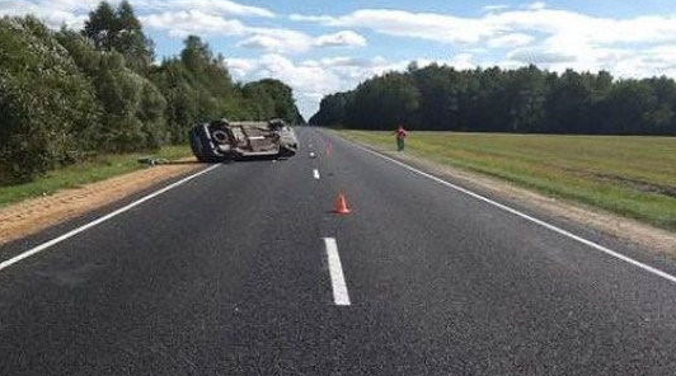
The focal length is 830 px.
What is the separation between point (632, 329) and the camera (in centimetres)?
668

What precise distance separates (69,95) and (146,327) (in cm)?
1858

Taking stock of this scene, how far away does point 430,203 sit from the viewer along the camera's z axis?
1630cm

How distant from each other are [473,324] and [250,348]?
188 centimetres

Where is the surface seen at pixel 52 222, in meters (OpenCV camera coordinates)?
(-4.51, 0.55, 12.97)

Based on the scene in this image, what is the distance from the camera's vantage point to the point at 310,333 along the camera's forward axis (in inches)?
246

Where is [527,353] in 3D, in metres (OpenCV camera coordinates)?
(1.33, 1.16, 5.85)

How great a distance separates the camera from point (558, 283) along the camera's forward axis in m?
8.46

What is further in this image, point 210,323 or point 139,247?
point 139,247

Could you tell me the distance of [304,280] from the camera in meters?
8.31

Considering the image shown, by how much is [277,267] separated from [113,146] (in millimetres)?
28386

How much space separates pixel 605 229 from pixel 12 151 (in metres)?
13.7

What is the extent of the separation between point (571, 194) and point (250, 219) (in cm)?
976

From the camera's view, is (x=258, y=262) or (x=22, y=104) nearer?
(x=258, y=262)

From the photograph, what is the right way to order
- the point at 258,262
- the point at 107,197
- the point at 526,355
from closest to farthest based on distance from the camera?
the point at 526,355 → the point at 258,262 → the point at 107,197

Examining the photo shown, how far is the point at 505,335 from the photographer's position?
6.30m

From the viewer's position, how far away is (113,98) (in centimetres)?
3337

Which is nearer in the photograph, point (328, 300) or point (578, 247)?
point (328, 300)

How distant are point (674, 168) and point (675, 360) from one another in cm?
3665

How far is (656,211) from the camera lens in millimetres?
16581

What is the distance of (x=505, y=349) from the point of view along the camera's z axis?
5923mm

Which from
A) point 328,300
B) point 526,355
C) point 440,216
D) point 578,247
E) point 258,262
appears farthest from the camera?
point 440,216

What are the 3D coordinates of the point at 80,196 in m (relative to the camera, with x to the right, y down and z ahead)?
(-5.57, 0.18, 17.79)
